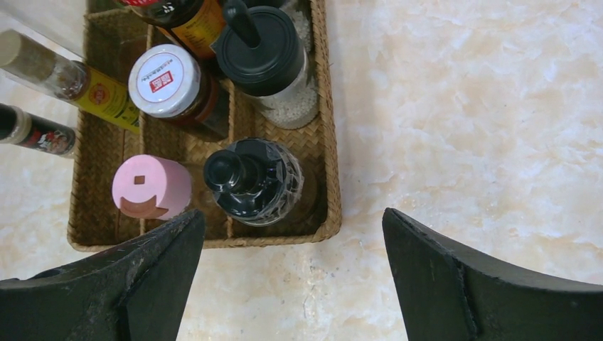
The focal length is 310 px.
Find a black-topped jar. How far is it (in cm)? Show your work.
Pixel: (260, 51)
Edges: (231, 79), (302, 46)
Apparent span = √((302 - 231)² + (79 - 46)²) = 78 px
Real span ≈ 5.6 cm
Depth = focal length · real span / apparent span = 310 · 5.6 / 78 = 22.3 cm
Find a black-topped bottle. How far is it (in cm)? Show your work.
Pixel: (260, 182)
Edges: (257, 138), (264, 225)
Apparent span = √((264 - 257)² + (225 - 138)²) = 87 px
Real span ≈ 6.0 cm
Depth = focal length · real span / apparent span = 310 · 6.0 / 87 = 21.4 cm
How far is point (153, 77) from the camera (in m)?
0.252
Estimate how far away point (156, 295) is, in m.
0.098
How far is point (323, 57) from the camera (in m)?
0.276
